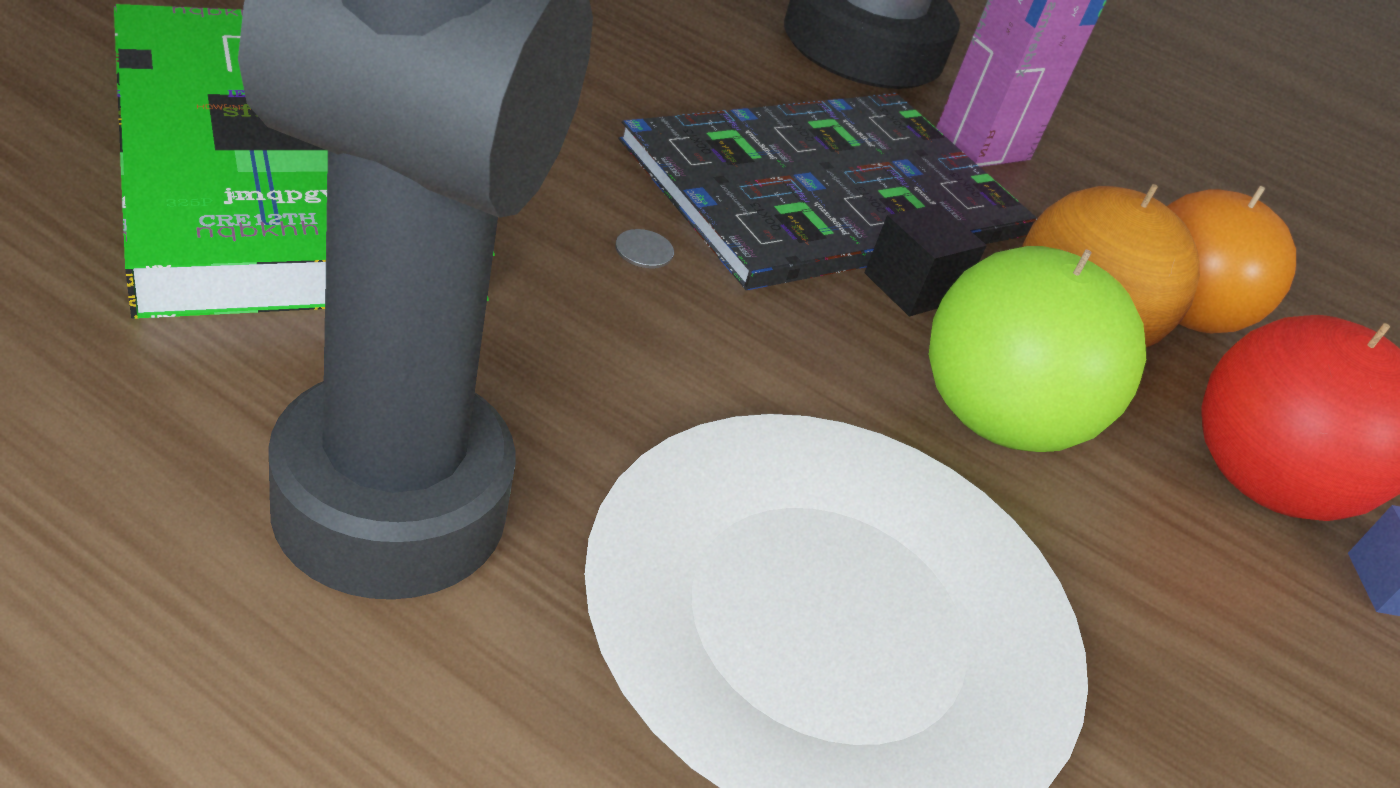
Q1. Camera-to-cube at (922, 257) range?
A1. 51.5 centimeters

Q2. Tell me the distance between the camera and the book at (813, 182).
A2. 57.6 centimeters

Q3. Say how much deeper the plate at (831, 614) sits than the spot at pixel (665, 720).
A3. 5.5 centimeters

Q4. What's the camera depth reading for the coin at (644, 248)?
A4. 51.9 centimeters

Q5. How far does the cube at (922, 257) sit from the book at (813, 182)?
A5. 8.6 centimeters

